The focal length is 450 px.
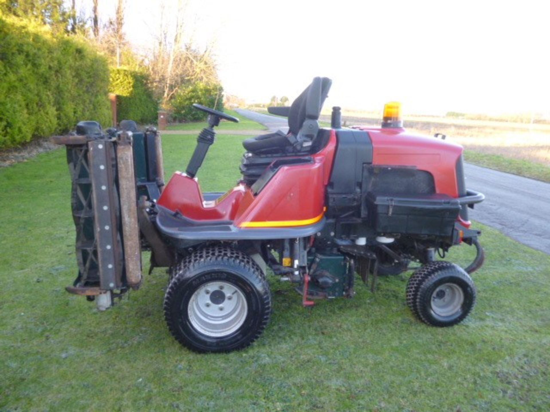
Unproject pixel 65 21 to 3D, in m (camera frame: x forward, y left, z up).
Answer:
(20.09, 9.41, 8.31)

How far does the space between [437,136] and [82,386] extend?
3.41 m

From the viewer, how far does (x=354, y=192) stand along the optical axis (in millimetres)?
3441

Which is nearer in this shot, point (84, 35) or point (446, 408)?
point (446, 408)

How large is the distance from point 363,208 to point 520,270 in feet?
8.73

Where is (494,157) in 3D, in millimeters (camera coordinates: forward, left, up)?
(16969, -8337, 1844)

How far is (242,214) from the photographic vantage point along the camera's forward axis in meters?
3.33

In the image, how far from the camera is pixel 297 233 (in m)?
3.23

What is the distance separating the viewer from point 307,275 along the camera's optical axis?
11.5ft

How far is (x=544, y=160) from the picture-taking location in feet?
54.4

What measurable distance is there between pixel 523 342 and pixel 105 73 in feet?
57.3

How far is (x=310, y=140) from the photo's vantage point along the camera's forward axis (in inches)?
139

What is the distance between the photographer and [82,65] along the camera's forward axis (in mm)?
15031

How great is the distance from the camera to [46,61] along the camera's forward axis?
472 inches

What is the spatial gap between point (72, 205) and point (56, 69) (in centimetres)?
1205

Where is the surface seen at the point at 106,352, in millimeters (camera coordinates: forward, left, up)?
(3131, 1183, -1028)

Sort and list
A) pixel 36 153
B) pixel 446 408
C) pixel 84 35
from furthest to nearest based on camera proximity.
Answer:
pixel 84 35
pixel 36 153
pixel 446 408

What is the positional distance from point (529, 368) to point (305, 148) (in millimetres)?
2228

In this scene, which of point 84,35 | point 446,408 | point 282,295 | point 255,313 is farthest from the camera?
point 84,35

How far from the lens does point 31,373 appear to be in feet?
9.41

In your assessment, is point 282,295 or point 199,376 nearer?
point 199,376

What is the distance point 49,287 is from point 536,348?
411 cm

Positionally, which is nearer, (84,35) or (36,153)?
(36,153)
